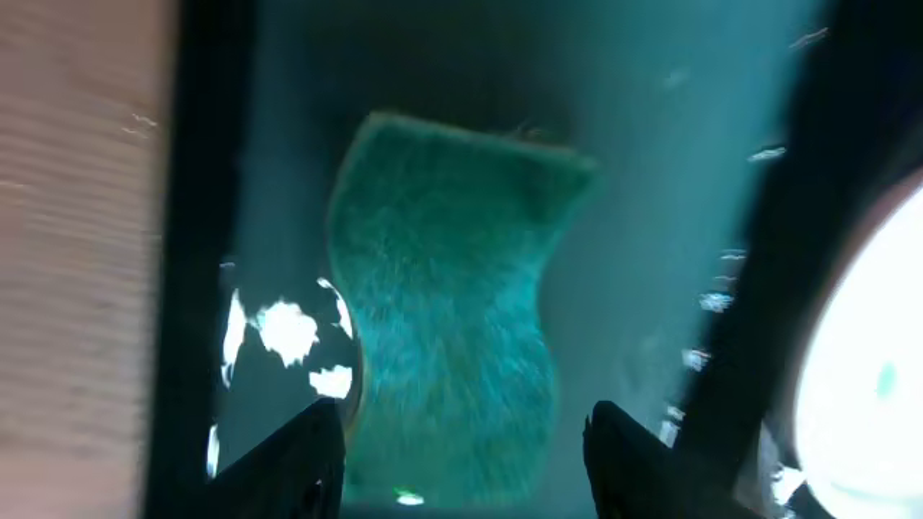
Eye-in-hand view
- gap fingertips the sponge at column 449, row 317: 4.4 cm
